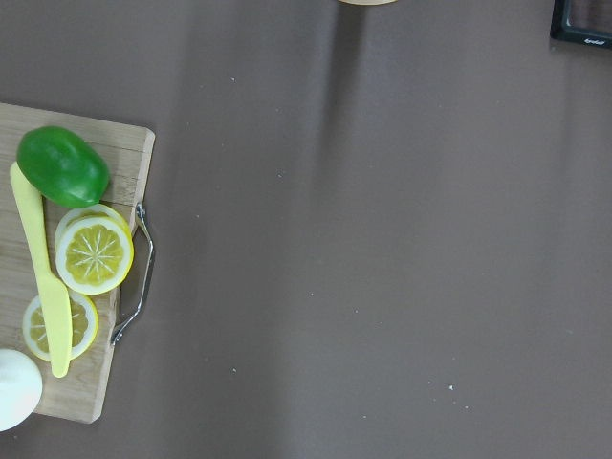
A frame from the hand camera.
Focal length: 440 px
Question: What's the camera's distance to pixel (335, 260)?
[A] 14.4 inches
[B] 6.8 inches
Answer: A

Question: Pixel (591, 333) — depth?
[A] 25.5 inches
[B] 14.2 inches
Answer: B

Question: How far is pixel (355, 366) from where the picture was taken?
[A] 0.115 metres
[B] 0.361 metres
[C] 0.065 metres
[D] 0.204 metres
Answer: B

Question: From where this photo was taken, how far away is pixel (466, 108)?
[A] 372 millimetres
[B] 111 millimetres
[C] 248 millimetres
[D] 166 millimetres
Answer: A

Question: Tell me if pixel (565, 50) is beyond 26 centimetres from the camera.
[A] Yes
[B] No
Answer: A

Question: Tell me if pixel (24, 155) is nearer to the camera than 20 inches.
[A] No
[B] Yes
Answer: B

